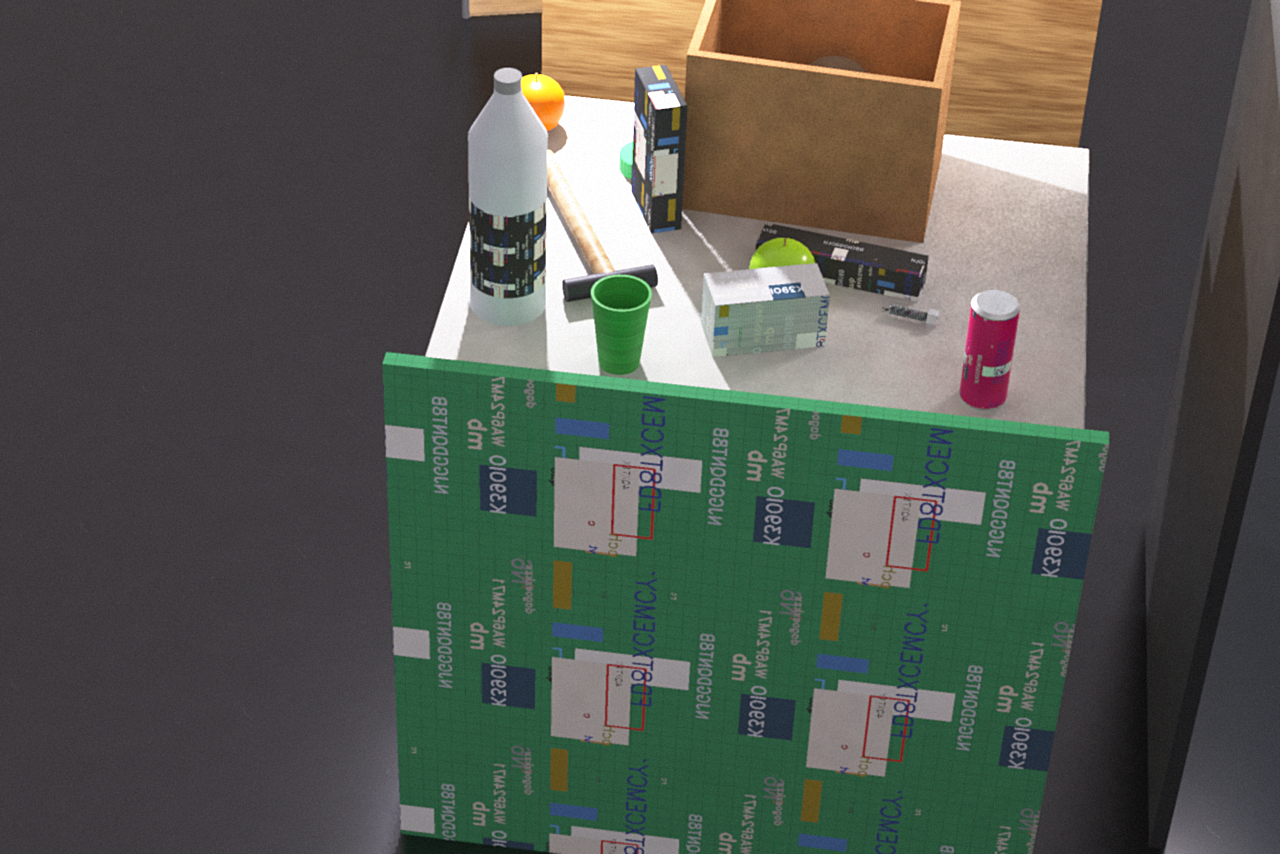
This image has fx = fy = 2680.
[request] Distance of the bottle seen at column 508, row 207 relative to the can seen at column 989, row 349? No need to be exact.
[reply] 2 ft.
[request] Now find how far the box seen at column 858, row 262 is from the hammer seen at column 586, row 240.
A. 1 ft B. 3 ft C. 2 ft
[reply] A.
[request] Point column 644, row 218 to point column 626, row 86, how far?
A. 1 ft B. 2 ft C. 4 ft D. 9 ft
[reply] B.
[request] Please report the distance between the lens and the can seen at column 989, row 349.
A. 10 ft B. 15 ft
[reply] A.
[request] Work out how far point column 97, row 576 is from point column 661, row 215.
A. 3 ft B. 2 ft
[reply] A.
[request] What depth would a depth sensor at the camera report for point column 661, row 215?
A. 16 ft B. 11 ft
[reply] B.
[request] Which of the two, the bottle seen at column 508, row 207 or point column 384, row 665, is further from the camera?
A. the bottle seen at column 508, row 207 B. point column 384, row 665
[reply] B.
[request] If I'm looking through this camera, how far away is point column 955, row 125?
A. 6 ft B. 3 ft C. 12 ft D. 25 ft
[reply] C.
